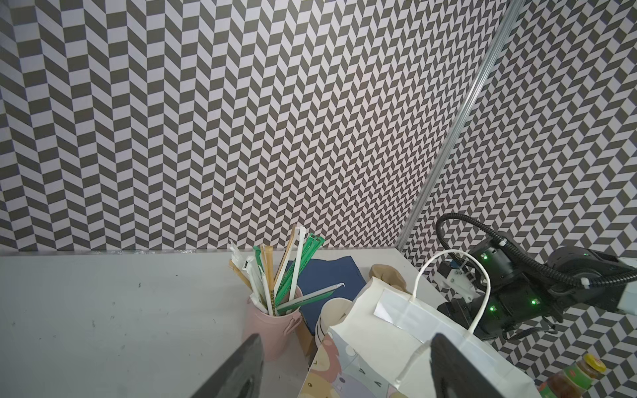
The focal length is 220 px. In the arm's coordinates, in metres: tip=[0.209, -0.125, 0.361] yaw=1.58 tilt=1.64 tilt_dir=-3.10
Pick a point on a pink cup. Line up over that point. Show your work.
Pink cup: at (275, 328)
Going straight down, the gripper lands: below the picture
Error right in the picture ≈ -0.025 m
Error up in the picture ≈ 0.221 m
Picture right, in the arm's axes = (cos(yaw), sin(yaw)) = (cos(1.58), sin(1.58)) = (-0.009, 1.000)
Picture up, in the arm's axes = (-sin(yaw), cos(yaw)) = (-1.000, -0.009)
Move = error right · picture right + error up · picture up = -0.025 · (-0.009, 1.000) + 0.221 · (-1.000, -0.009) = (-0.221, -0.027) m
Goal = tip + move = (0.209, -0.125) + (-0.221, -0.027) = (-0.012, -0.152) m
Length of the move = √((-0.221)² + (-0.027)²) = 0.223 m
Lined up before the move (within 0.02 m)? 0.223 ≥ 0.02, so no
